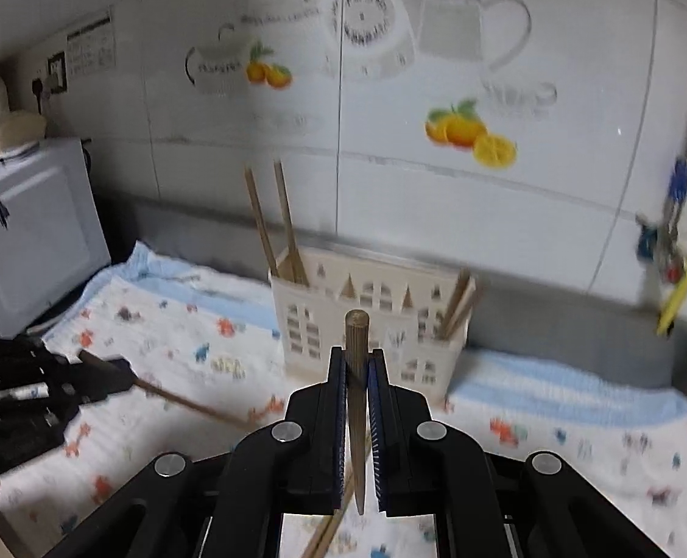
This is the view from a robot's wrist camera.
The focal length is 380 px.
Please identify which of the surface at (491,486) and the surface at (59,173) is nearest the camera. Return JSON.

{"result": "surface at (491,486)"}

camera-to-surface at (153,300) minus camera-to-surface at (661,287)? Report lengths in cm. Return JSON.

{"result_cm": 19.9}

depth from camera for the microwave @ (30,240)
Report lengths in cm. Return JSON.

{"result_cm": 43.1}

Out of the surface at (557,98) and the surface at (266,420), which one is the farther away? Return JSON.

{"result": "surface at (266,420)"}

Please verify whether the lens is less than 10 cm from the surface at (403,53). Return JSON.

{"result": false}

What's the 3D distance the microwave @ (30,240) to the surface at (59,173)? Report lengths in cm. Return JSON.

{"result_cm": 11.7}

